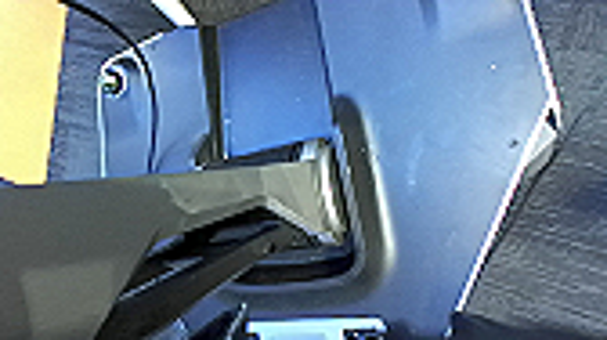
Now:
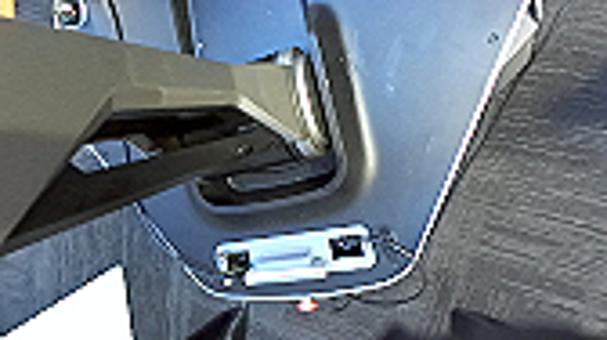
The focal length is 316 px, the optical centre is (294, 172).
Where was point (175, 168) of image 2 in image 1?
[204, 285]
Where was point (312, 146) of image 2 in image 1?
[332, 236]
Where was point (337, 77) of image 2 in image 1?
[359, 167]
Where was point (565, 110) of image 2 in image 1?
[587, 201]
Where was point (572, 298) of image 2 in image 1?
out of view
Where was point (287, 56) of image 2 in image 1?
[312, 146]
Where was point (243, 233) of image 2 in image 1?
[258, 313]
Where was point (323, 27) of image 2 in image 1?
[347, 118]
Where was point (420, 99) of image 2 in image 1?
[442, 194]
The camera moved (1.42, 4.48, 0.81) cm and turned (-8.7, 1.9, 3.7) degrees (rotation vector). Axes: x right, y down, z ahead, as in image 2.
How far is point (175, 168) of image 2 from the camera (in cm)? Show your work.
Match in image 1: (204, 285)
Lens distortion: small
With the camera's turn undone = (204, 285) rotated by (8.7, -1.9, -3.7) degrees = (202, 240)
Parallax in y = 240 − 168 = 72 px
Pixels from centre = 240 − 172 = 68 px
Depth = (focal length × move down − pixels from centre × move ahead) / parallax = (316 × 4.48 − 68 × 0.81) / 72 = (1415.68 − 55.08) / 72 = 1360.6 / 72 = 18.9 cm
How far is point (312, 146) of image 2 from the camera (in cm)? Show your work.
Match in image 1: (332, 236)
Lens distortion: small
With the camera's turn undone = (332, 236) rotated by (8.7, -1.9, -3.7) degrees = (323, 185)
Parallax in y = 185 − 146 = 39 px
Pixels from centre = 185 − 172 = 13 px
Depth = (focal length × move down − pixels from centre × move ahead) / parallax = (316 × 4.48 − 13 × 0.81) / 39 = (1415.68 − 10.53) / 39 = 1405.15 / 39 = 36.0 cm
